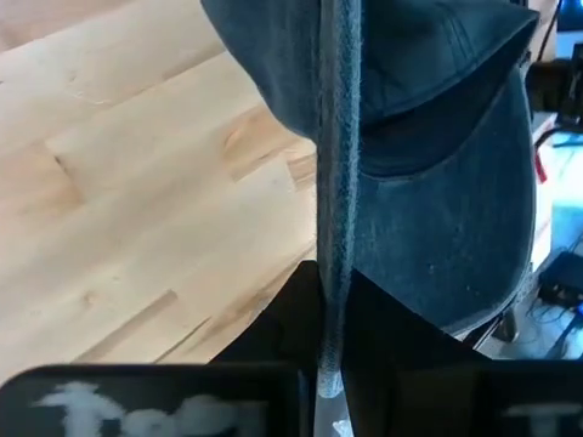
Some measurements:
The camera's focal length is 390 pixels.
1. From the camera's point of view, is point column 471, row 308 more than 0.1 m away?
yes
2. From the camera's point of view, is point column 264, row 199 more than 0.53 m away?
no
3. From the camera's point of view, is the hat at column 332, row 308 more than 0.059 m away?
yes
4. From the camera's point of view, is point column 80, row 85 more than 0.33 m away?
no
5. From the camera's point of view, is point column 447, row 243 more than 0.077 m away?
yes
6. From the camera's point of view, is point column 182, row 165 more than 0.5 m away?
no
